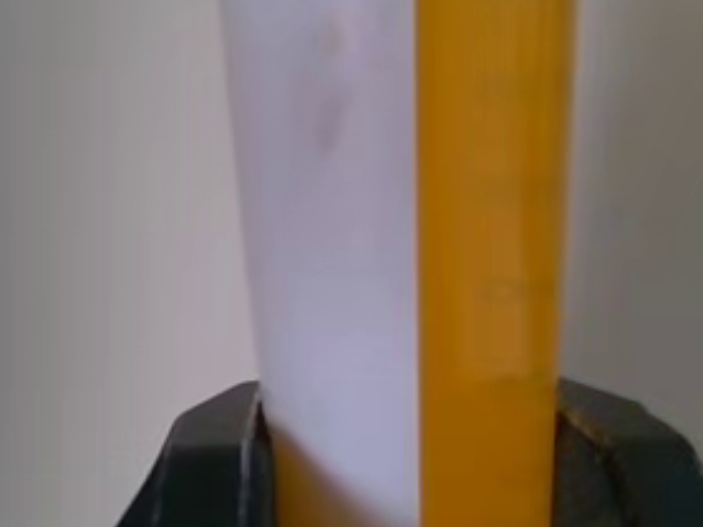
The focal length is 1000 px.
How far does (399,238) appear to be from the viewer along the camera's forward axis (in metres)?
0.072

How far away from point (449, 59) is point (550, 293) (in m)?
0.020

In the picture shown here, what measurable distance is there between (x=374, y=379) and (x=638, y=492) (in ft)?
0.067

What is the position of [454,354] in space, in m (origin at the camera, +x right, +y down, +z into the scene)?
(0.008, 0.007, 0.074)

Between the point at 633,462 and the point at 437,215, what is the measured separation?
23mm

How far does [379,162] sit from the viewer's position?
0.072 m

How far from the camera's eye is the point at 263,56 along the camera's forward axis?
0.245 feet

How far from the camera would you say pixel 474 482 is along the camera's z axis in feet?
0.251

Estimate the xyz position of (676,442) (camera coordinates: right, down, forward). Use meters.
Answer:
(0.024, 0.013, 0.074)

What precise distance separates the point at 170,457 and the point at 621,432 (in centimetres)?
3.4

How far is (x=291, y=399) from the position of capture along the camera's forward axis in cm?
7.9

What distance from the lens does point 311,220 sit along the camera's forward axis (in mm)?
74

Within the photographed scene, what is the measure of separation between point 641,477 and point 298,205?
0.032 meters

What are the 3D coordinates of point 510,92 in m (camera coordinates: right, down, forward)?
(0.011, -0.012, 0.073)

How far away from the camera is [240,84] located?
77 mm

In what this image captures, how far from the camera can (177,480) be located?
7.1cm

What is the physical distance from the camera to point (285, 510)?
82mm
